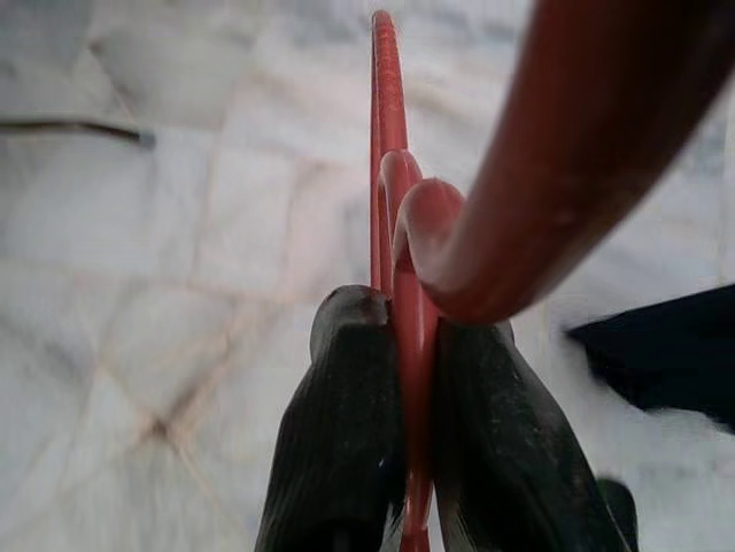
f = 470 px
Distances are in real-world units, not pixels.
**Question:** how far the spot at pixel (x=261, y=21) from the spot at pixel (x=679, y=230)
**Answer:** ~0.859 metres

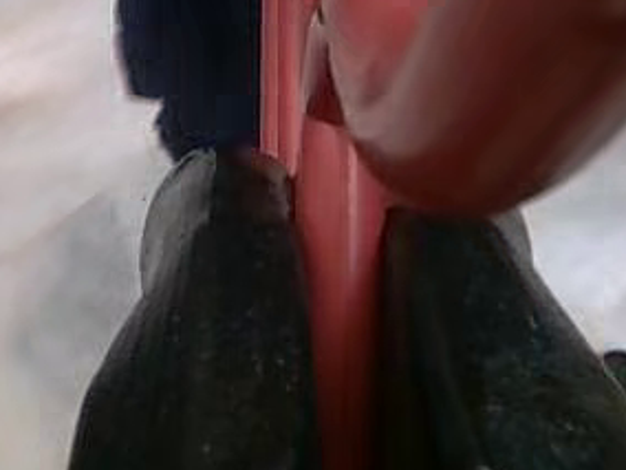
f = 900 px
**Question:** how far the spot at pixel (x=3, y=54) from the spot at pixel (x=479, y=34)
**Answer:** ~0.980 metres

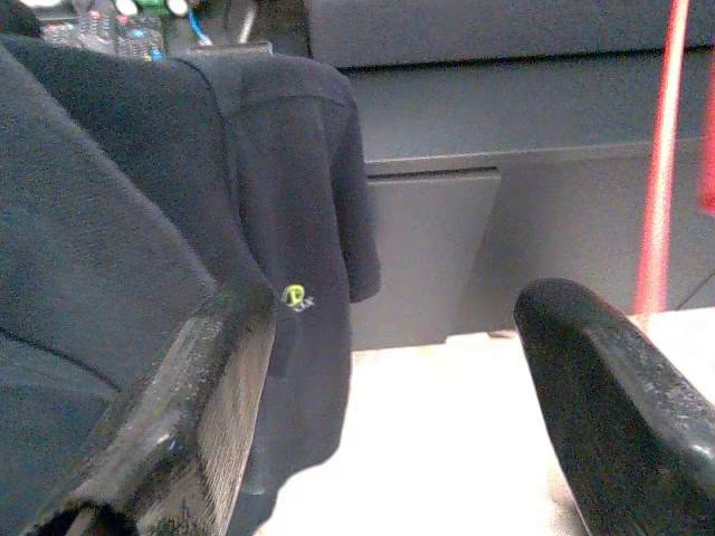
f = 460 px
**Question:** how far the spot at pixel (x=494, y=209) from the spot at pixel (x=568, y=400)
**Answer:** ~0.398 metres

